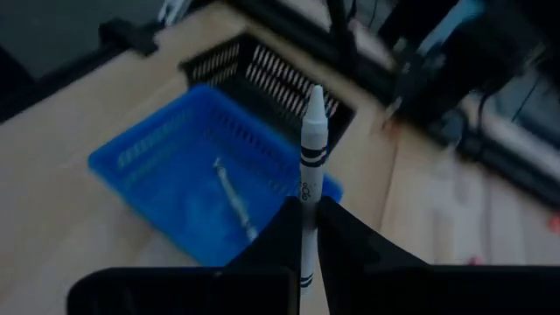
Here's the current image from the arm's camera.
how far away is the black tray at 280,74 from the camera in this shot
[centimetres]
about 32.5 cm

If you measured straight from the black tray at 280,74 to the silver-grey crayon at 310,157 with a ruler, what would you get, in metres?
about 0.252 m

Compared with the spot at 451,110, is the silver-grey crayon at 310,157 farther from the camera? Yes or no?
no

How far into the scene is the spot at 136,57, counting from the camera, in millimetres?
about 307 mm

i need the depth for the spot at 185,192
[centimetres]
about 24.2 cm

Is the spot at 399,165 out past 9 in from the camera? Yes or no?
yes

